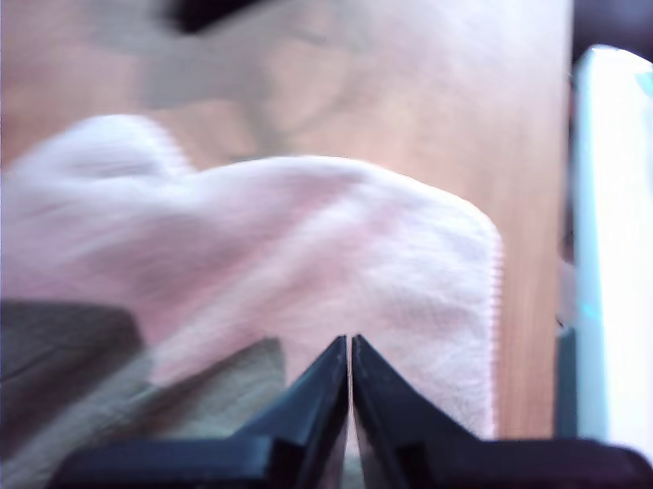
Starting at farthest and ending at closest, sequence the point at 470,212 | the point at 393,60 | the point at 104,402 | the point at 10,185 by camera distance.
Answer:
the point at 393,60 → the point at 470,212 → the point at 10,185 → the point at 104,402

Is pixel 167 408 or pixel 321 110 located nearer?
pixel 167 408

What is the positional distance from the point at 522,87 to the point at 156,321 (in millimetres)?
287

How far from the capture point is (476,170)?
0.275m

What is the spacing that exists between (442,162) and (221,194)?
0.131m

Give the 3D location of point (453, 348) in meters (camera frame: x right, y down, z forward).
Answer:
(0.056, 0.046, 0.217)

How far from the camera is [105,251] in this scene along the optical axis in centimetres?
18.1

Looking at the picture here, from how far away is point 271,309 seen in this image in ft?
0.645

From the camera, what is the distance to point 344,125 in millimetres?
259

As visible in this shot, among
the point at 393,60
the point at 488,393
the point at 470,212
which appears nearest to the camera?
the point at 488,393

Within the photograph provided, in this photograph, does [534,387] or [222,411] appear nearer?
[222,411]

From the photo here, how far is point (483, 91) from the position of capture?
1.020ft

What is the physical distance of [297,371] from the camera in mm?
189

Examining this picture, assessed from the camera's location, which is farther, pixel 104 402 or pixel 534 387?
pixel 534 387

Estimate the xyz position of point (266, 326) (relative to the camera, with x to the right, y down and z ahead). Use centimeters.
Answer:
(-2.8, 3.2, 19.3)

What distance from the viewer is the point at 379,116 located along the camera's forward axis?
0.271 meters

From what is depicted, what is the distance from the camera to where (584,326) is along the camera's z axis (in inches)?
10.33

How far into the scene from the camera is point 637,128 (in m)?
0.348

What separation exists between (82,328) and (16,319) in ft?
0.071

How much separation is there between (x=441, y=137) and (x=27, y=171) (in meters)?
0.213

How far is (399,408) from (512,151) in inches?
9.67

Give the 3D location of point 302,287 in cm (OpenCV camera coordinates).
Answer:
(-1.4, 1.7, 20.6)

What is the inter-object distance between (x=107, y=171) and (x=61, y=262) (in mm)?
45
